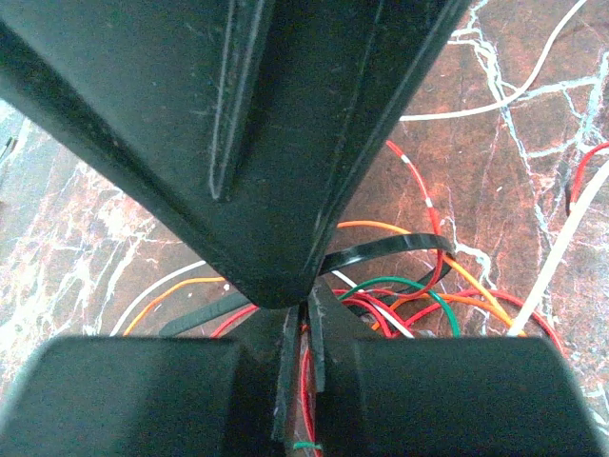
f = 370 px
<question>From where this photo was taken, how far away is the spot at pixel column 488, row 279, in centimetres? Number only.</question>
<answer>14</answer>
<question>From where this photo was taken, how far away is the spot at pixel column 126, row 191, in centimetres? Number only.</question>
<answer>6</answer>
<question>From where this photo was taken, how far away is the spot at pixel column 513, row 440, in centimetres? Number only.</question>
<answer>3</answer>
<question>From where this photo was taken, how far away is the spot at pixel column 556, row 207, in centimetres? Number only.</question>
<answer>13</answer>
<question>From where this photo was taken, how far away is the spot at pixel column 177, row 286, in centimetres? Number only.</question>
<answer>21</answer>
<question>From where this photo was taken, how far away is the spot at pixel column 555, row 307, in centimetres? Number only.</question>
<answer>12</answer>
